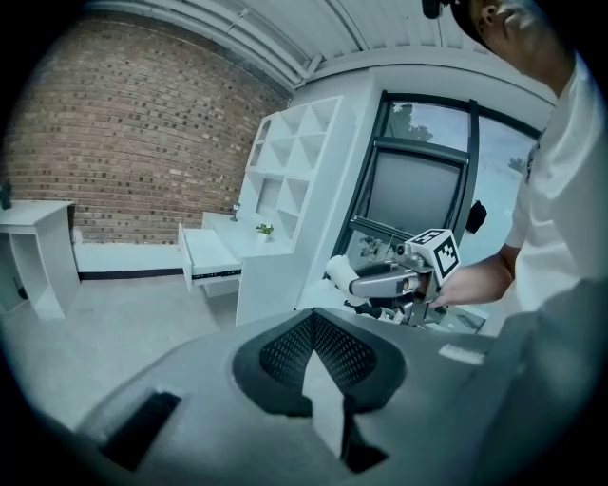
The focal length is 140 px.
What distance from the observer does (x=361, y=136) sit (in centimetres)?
104.9

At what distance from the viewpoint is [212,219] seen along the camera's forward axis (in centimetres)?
115.9

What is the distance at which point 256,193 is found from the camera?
163.8 centimetres

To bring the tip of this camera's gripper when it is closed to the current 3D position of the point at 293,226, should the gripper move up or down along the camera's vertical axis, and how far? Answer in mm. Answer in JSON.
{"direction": "up", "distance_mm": 185}

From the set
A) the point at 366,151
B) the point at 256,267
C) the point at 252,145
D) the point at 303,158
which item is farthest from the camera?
the point at 252,145

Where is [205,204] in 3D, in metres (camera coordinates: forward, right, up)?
(1.366, -1.122, 0.401)

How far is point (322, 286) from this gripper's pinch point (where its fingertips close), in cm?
138.3

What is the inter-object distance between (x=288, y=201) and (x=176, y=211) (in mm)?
1183

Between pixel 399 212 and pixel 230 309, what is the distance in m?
1.886

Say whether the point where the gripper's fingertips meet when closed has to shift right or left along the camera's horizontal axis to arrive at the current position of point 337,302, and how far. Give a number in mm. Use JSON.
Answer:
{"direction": "right", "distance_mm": 268}

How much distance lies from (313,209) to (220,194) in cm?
117.8

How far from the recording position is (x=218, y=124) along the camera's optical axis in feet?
3.604

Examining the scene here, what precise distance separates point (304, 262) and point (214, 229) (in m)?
0.782

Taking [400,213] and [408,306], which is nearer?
[408,306]

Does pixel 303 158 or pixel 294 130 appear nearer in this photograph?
pixel 303 158

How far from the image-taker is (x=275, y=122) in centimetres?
117.2

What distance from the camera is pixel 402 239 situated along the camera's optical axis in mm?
1162

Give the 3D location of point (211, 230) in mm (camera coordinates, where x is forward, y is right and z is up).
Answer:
(1039, -780, 86)

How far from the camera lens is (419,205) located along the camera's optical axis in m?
1.126

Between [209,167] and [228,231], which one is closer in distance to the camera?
[228,231]

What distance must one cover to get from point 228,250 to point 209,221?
1.573 ft

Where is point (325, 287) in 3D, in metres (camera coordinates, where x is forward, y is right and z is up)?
(1.415, 0.184, -0.475)

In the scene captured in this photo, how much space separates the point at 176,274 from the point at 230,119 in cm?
184.4

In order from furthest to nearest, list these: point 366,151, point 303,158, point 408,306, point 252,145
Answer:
point 252,145 → point 366,151 → point 303,158 → point 408,306

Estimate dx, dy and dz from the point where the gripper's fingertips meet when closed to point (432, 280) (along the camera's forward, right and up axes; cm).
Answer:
(5.8, 17.7, -0.5)

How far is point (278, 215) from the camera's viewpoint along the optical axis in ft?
3.747

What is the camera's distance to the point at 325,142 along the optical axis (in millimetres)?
816
